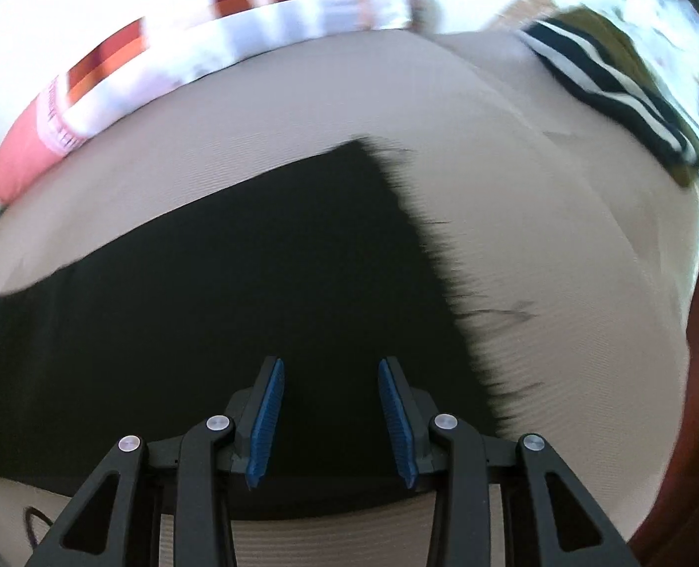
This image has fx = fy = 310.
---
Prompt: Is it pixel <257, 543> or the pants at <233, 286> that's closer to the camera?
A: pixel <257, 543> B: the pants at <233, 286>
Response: A

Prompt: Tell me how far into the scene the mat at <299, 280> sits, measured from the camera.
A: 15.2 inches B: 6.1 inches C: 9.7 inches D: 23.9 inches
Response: B

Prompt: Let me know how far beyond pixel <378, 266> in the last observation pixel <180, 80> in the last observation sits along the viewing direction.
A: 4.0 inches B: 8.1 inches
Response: B

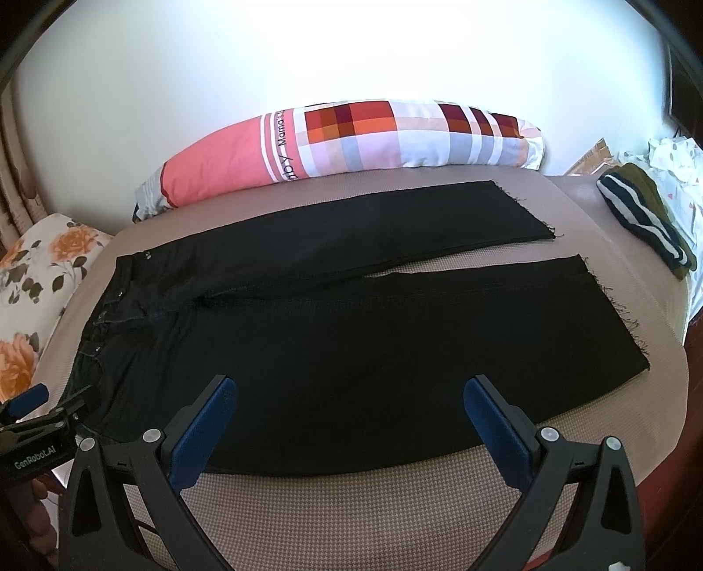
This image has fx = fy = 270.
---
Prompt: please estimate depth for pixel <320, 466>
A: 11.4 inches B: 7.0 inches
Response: B

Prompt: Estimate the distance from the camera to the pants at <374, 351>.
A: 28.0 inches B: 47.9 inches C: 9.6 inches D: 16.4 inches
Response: C

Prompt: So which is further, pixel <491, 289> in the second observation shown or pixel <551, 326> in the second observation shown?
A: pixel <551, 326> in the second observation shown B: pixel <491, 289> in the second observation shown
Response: B

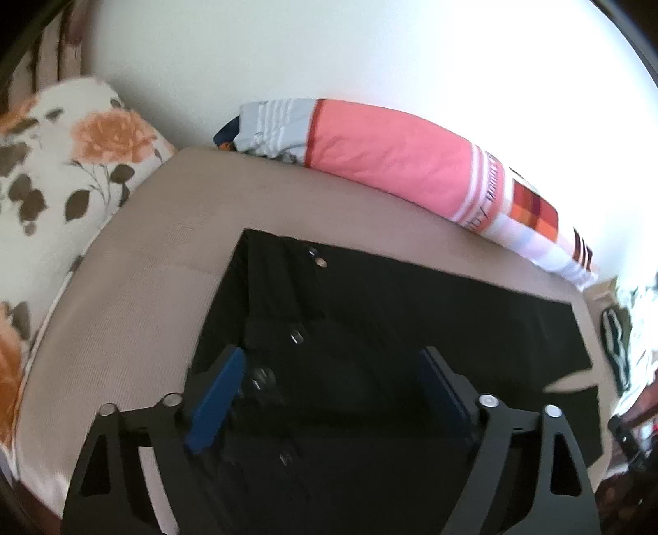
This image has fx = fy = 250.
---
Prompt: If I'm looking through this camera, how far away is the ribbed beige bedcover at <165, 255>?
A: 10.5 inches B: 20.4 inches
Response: A

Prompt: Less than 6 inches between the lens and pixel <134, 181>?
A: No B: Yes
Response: A

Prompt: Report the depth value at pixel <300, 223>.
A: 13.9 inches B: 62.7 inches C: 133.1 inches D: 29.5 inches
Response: A

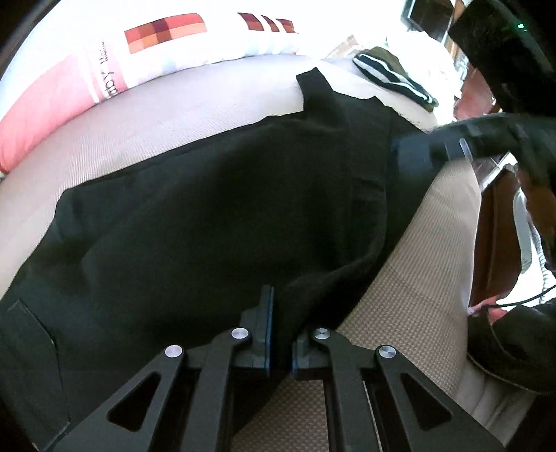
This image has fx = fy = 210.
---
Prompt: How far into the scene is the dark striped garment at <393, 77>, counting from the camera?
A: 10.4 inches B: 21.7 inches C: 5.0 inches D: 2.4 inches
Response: B

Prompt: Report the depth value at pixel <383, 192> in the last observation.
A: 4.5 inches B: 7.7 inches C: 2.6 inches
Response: B

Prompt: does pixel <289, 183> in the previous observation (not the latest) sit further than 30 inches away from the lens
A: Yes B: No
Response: B

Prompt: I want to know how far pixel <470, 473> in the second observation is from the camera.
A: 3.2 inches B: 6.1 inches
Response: B

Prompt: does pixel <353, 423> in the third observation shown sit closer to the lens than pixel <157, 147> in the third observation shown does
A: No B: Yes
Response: B

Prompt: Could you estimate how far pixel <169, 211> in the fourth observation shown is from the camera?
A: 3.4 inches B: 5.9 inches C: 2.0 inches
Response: B

